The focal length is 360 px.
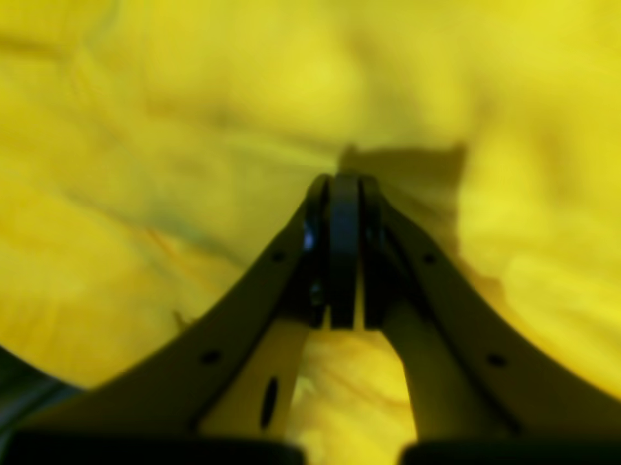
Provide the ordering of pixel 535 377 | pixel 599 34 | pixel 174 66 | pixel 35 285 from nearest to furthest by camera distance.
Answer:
1. pixel 535 377
2. pixel 599 34
3. pixel 174 66
4. pixel 35 285

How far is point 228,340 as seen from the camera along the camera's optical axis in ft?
0.207

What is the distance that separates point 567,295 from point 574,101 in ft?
0.210

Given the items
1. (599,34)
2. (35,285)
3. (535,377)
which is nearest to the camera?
(535,377)

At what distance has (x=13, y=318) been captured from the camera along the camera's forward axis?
0.192 metres

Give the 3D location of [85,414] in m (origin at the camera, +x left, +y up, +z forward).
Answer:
(0.029, -0.024, 0.049)

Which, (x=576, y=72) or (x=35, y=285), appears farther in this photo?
(x=35, y=285)

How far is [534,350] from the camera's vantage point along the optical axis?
0.184ft

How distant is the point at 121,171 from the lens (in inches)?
5.98

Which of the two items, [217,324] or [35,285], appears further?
[35,285]

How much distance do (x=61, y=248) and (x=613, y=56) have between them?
22.5cm

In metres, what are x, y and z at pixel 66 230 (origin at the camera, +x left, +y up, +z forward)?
(0.110, 0.001, 0.174)

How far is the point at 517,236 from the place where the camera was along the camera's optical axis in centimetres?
11.1

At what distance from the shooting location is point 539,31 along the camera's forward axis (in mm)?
91

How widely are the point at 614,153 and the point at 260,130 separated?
113 mm

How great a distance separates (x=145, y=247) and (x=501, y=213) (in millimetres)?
144

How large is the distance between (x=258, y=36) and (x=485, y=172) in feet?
0.279

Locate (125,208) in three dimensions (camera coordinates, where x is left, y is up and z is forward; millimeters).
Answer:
(76, 10, 158)

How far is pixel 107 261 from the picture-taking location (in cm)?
17.5

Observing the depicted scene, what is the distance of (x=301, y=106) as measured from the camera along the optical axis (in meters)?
0.119

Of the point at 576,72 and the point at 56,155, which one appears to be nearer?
the point at 576,72

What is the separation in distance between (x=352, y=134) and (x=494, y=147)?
1.79 inches

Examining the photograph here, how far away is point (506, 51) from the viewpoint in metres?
0.095
